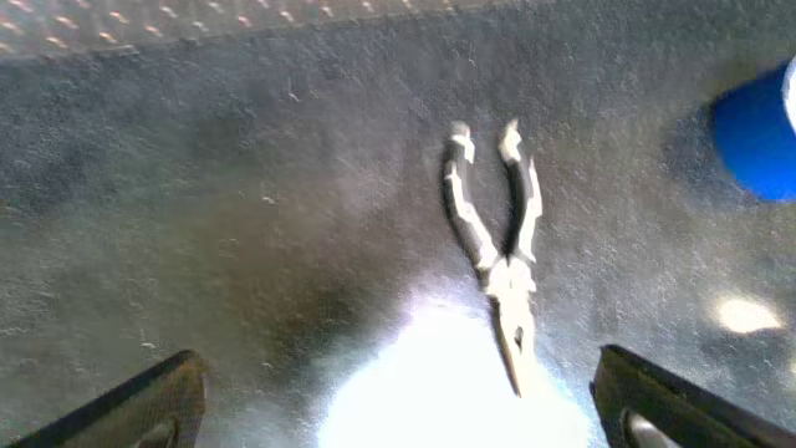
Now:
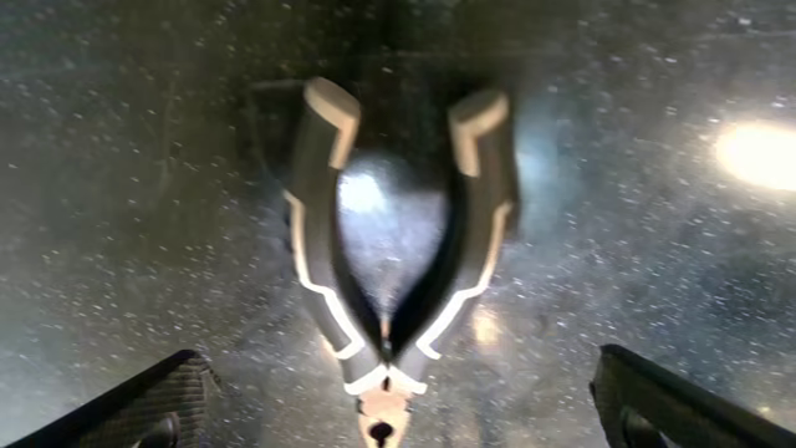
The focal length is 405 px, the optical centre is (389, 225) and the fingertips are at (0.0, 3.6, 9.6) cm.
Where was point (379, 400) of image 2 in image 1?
[510, 299]
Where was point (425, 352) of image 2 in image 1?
[525, 252]
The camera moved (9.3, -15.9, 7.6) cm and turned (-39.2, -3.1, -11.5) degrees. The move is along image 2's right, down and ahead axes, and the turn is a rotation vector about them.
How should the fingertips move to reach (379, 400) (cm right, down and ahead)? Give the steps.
Match in image 1: (510, 299)
Lens distortion: small
Without the rotation = (510, 299) rotated by (39.2, 3.1, 11.5) degrees = (560, 33)
Disparity in y = 33 - 400 = -367 px
Pixels from centre = 33 - 225 = -192 px
Depth = (focal length × move down - pixels from centre × move ahead) / disparity = (405 × (-15.9) - (-192) × 7.6) / (-367) = (-6439.5 - (-1459.2)) / (-367) = -4980.3 / (-367) = 13.6 cm
Right of the camera = (x - centre x) × depth / focal length = (379 - 389) × 13.6 / 405 = -0.3 cm
Down from the camera = (y - centre y) × depth / focal length = (400 - 225) × 13.6 / 405 = 5.9 cm
From the fingertips = (right, down, depth) - fingertips = (-0.3, 5.9, 13.6) - (0.0, 3.6, 9.6) = (-0.3, 2.3, 4.0) cm
Between the fingers? no
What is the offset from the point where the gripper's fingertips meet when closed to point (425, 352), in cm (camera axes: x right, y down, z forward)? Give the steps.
Match in image 1: (525, 252)
Lens distortion: small
Without the rotation = (525, 252) rotated by (39.2, 3.1, 11.5) degrees = (602, -23)
Disparity in y = -23 - 352 = -375 px
Pixels from centre = -23 - 225 = -248 px
Depth = (focal length × move down - pixels from centre × move ahead) / disparity = (405 × (-15.9) - (-248) × 7.6) / (-375) = (-6439.5 - (-1884.8)) / (-375) = -4554.7 / (-375) = 12.1 cm
Right of the camera = (x - centre x) × depth / focal length = (425 - 389) × 12.1 / 405 = 1.1 cm
Down from the camera = (y - centre y) × depth / focal length = (352 - 225) × 12.1 / 405 = 3.8 cm
From the fingertips = (right, down, depth) - fingertips = (1.1, 3.8, 12.1) - (0.0, 3.6, 9.6) = (1.1, 0.2, 2.5) cm
Between the fingers? no
